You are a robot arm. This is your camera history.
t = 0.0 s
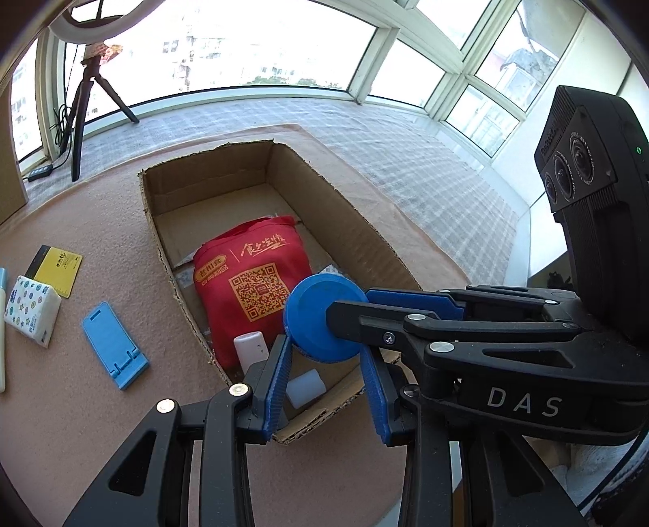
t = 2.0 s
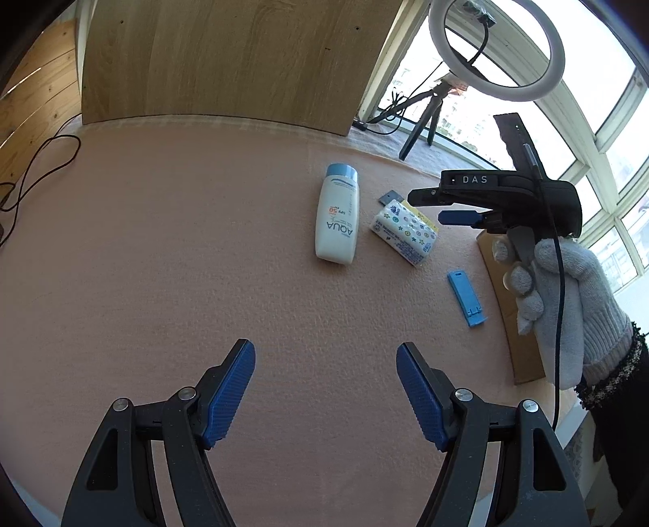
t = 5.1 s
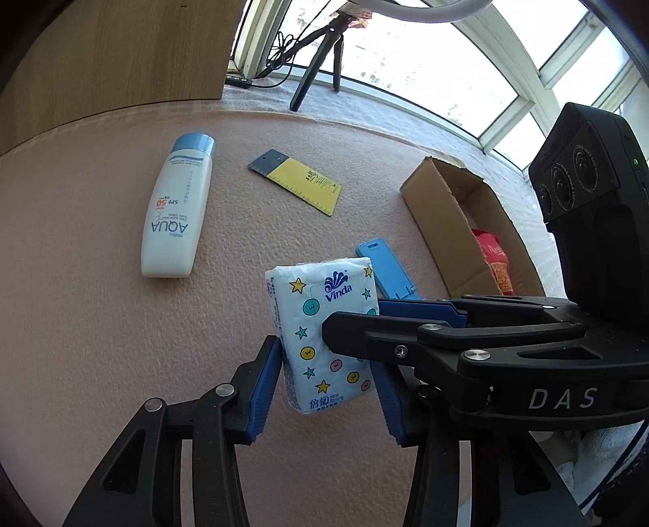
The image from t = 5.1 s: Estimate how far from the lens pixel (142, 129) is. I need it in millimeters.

196 millimetres

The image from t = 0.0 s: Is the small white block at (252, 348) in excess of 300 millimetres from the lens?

no

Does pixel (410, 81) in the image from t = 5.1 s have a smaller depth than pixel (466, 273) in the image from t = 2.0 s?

no

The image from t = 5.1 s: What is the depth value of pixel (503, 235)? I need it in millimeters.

316 millimetres

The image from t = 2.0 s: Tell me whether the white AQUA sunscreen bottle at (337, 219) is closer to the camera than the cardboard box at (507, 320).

yes

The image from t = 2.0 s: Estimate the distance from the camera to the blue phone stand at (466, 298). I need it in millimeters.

280 millimetres

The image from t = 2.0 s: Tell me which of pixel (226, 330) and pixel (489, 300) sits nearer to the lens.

pixel (226, 330)

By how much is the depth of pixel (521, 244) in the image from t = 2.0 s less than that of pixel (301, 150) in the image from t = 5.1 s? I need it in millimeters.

104 millimetres

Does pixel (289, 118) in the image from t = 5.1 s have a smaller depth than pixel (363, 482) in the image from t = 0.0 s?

no

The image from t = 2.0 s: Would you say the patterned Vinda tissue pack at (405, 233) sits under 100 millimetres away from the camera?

no

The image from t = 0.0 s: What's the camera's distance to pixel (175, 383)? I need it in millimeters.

154 millimetres

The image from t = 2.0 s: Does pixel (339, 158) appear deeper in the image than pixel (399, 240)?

yes

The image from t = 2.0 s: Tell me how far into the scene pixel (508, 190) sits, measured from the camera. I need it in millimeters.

141 millimetres

